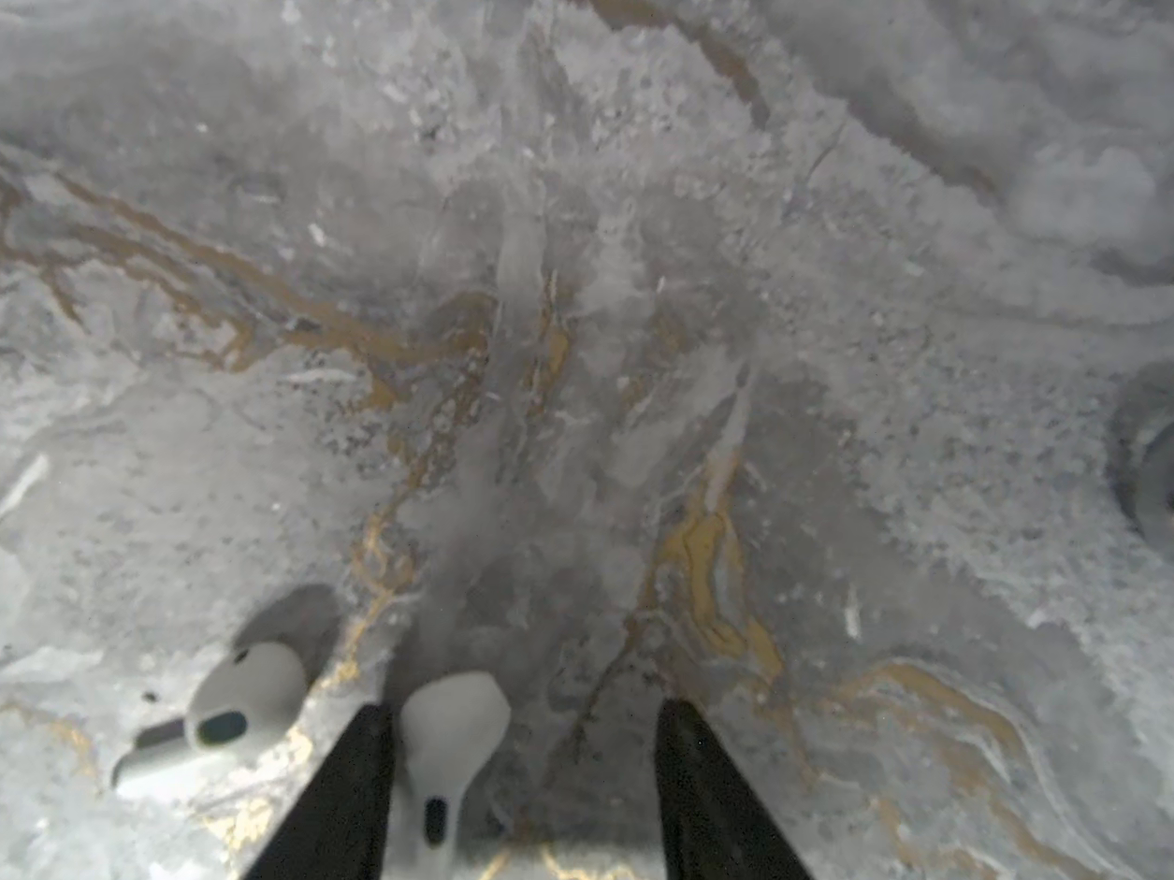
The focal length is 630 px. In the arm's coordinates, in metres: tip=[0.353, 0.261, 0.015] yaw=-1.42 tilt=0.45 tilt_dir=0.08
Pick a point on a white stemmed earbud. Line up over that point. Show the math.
White stemmed earbud: pixel (456, 715)
Going straight down, the gripper lands at: (518, 720)
Gap right in the image: about -0.010 m
Gap up in the image: about 0.003 m
Image right, in the arm's axes = (cos(yaw), sin(yaw)) = (cos(-1.42), sin(-1.42)) = (0.150, -0.989)
Image up, in the arm's axes = (-sin(yaw), cos(yaw)) = (0.989, 0.150)
Move = gap right * image right + gap up * image up = -0.010 * (0.150, -0.989) + 0.003 * (0.989, 0.150) = (0.001, 0.010) m
Target = tip + move = (0.353, 0.261) + (0.001, 0.010) = (0.354, 0.271) m
Distance to move = sqrt(0.001^2 + 0.010^2) = 0.010 m
Lined up before moving (within 0.02 m)? 0.010 < 0.02, so yes
